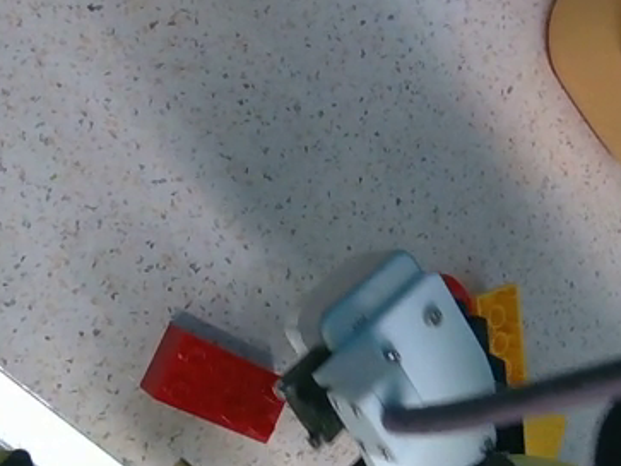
### Scanning sideways across the image, starting from which edge, right or left, would the yellow lego located at (544,432) turn up later?
left

### After swapping the yellow lego located at (544,432) with the red lego located at (194,376), is the yellow lego located at (544,432) on the right or left side of the red lego located at (194,376), as seen by the camera?
left

